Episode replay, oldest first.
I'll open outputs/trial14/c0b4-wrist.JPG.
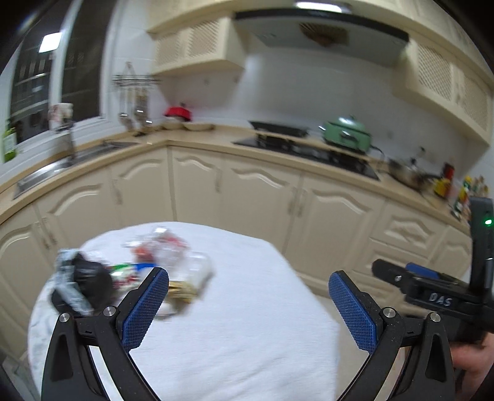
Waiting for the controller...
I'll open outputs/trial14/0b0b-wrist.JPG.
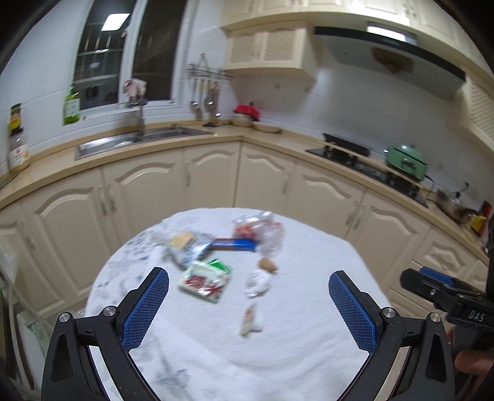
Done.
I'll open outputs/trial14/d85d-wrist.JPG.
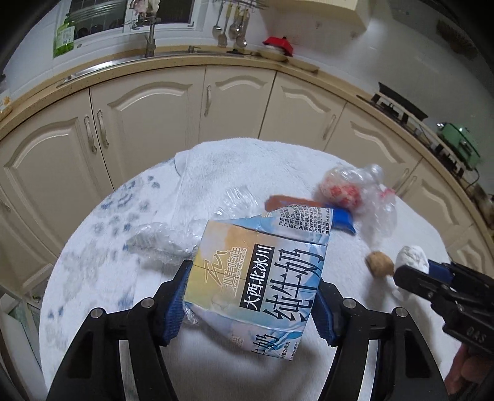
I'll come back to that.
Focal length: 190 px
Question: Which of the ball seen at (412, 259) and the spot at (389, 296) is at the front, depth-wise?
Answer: The ball seen at (412, 259).

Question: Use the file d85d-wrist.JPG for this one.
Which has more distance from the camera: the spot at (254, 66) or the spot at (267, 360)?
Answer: The spot at (254, 66).

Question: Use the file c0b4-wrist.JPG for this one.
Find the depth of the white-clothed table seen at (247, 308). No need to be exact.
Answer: 29 cm.

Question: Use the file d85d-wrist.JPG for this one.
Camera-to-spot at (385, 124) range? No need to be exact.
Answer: 57 cm.

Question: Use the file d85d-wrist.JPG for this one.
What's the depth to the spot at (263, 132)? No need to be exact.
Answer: 104 cm.

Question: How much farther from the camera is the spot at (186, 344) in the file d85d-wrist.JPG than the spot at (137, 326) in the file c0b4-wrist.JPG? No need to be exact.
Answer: 3 cm.

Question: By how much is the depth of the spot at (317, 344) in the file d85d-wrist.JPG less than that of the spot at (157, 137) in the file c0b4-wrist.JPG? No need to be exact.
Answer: 99 cm.

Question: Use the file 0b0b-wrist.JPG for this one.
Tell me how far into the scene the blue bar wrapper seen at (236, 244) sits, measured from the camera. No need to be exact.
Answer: 41 cm.

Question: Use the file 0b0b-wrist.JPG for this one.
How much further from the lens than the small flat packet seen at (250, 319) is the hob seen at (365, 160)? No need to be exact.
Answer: 69 cm.

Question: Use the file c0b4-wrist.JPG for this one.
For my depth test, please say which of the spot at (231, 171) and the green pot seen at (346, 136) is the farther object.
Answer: The spot at (231, 171).

